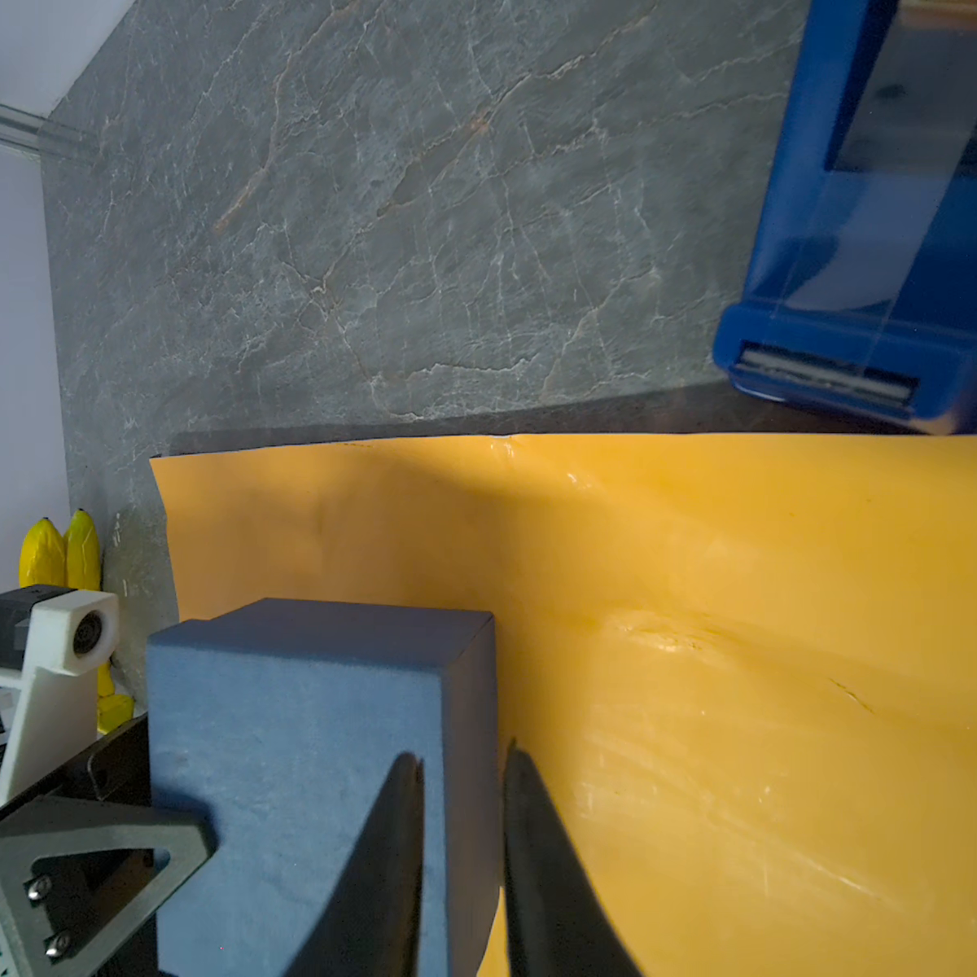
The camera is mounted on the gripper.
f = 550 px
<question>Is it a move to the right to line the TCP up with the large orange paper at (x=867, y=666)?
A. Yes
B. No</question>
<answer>A.</answer>
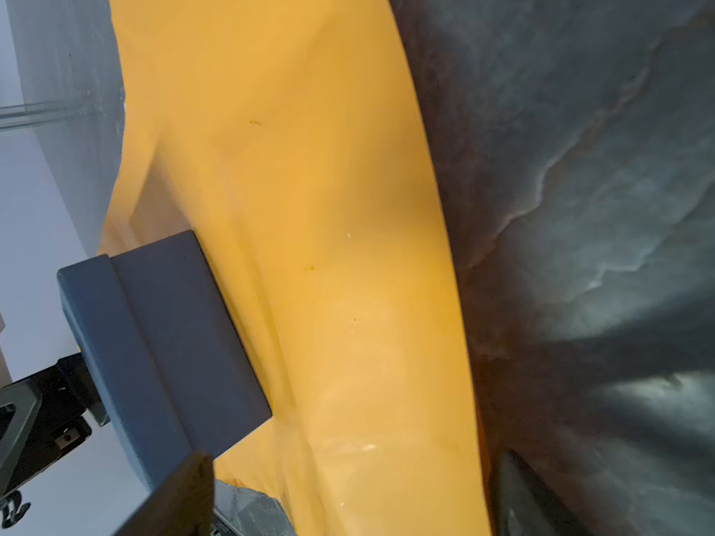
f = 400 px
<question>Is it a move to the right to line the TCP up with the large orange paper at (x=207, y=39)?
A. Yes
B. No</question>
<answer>B.</answer>
